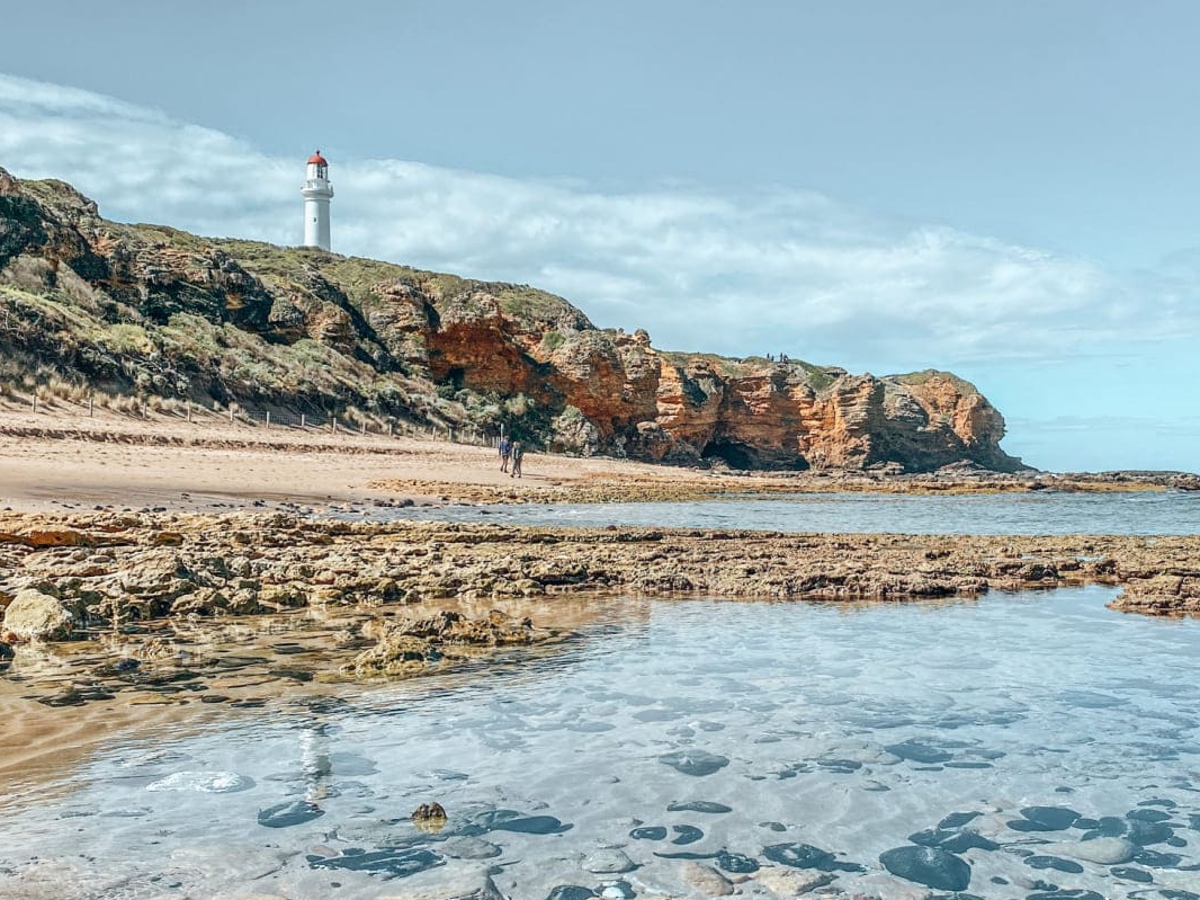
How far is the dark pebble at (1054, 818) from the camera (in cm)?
422.3
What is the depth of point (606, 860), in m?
3.641
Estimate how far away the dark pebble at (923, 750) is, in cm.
516.0
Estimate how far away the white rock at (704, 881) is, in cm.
349.4
